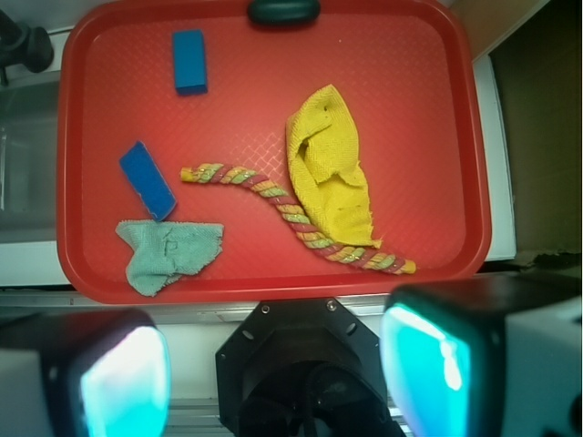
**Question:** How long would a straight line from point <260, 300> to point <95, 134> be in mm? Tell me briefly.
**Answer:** Approximately 226 mm.

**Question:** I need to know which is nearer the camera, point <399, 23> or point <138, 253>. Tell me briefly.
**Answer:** I'd say point <138, 253>.

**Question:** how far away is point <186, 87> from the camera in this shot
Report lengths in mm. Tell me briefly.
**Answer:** Roughly 279 mm from the viewpoint.

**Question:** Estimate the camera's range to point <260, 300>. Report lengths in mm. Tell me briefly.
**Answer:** I'd estimate 264 mm.

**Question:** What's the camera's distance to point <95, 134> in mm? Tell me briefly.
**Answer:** Around 284 mm.

